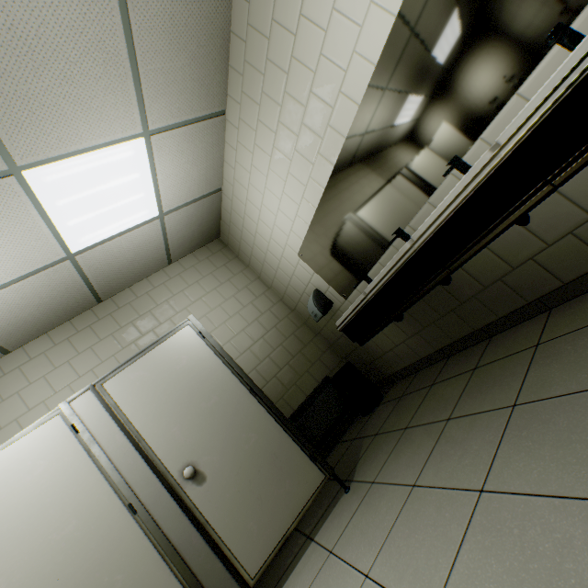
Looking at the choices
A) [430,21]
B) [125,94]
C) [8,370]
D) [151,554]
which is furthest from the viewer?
[8,370]

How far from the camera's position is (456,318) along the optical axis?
8.35 ft

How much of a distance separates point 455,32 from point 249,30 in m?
1.64

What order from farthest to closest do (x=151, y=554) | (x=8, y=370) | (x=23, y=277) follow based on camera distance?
(x=8, y=370) > (x=23, y=277) > (x=151, y=554)

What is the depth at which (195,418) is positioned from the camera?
2.30 metres

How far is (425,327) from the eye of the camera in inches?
112

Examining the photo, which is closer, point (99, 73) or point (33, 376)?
point (99, 73)

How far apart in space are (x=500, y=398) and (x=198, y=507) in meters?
2.07

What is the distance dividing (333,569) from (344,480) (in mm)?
895

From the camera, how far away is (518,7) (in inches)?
54.2

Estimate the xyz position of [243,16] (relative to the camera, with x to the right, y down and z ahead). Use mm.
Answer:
(-408, -2214, 2350)

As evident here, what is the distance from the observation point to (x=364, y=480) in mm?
2240

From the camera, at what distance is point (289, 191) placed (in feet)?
10.1

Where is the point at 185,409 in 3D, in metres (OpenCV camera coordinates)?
(-0.86, 0.91, 2.32)

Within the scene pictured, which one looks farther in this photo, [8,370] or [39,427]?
[8,370]

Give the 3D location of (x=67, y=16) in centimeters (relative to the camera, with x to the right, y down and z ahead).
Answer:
(-133, -163, 173)

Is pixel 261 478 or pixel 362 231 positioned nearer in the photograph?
pixel 261 478

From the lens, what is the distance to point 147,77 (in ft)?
7.47

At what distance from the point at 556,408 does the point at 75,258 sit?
153 inches

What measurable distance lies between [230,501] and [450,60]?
3119 millimetres

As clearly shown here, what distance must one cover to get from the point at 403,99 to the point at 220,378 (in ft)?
8.07

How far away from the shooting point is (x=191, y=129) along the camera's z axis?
290cm

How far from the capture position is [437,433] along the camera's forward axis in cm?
191
